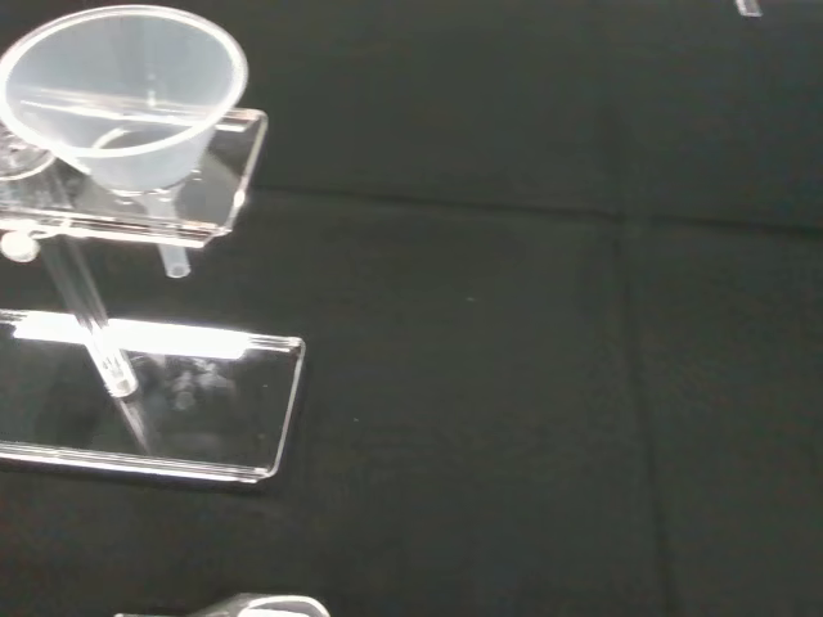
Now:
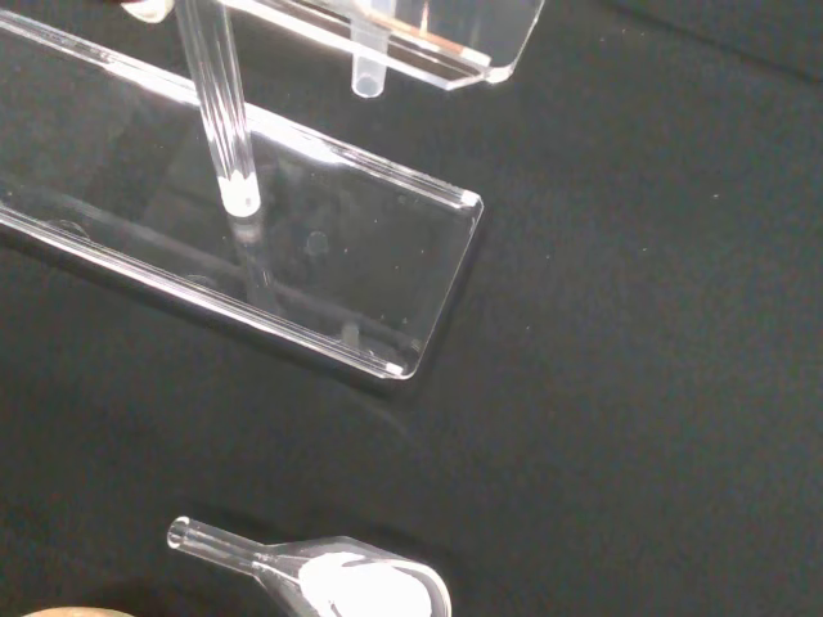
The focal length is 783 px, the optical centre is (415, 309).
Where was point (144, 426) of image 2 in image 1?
[74, 564]
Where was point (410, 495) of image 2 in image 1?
[290, 558]
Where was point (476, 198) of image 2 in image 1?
[298, 340]
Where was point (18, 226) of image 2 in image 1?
out of view
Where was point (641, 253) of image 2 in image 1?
[425, 348]
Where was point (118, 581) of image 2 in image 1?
out of view
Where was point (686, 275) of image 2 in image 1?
[460, 354]
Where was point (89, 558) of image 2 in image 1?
out of view
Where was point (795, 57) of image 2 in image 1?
[503, 196]
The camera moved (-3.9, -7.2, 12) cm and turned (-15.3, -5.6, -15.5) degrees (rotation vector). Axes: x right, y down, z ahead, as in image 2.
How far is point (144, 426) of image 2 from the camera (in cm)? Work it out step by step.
Same point in image 1: (74, 564)
Lens distortion: small
Corrected for the turn = (74, 564) rotated by (15.3, 5.6, 15.5) degrees = (147, 262)
Parallax in y = 262 - 426 = -164 px
Pixels from centre = 262 - 309 = -47 px
Depth = (focal length * move down - pixels from centre * move ahead) / parallax = (783 * (-7.2) - (-47) * 12) / (-164) = (-5637.6 - (-564)) / (-164) = -5073.6 / (-164) = 30.9 cm
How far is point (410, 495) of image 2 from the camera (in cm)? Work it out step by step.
Same point in image 1: (290, 558)
Lens distortion: small
Corrected for the turn = (290, 558) rotated by (15.3, 5.6, 15.5) degrees = (339, 312)
Parallax in y = 312 - 495 = -183 px
Pixels from centre = 312 - 309 = 3 px
Depth = (focal length * move down - pixels from centre * move ahead) / parallax = (783 * (-7.2) - 3 * 12) / (-183) = (-5637.6 - 36) / (-183) = -5673.6 / (-183) = 31.0 cm
